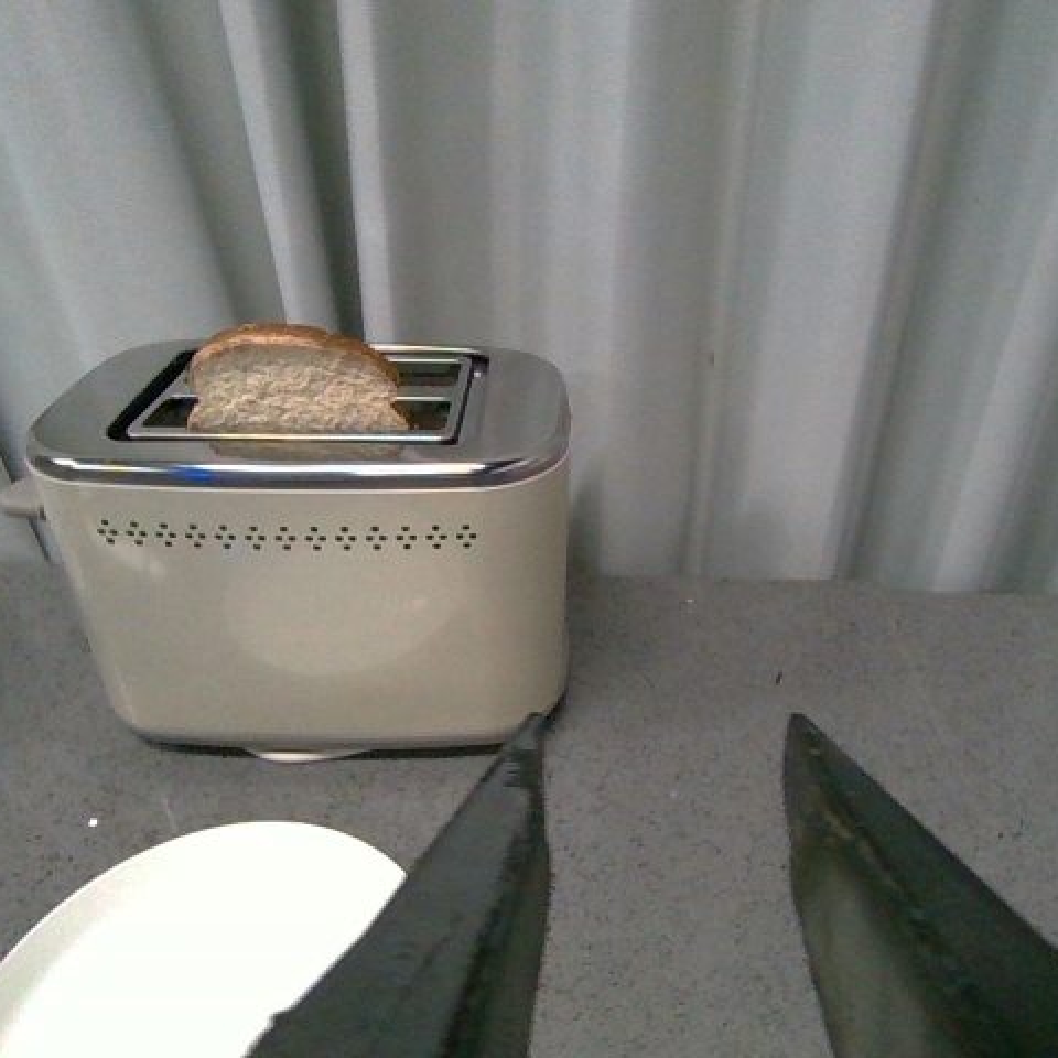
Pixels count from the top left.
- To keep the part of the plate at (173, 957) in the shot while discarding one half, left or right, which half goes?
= right
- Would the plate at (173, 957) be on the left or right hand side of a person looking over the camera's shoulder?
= left
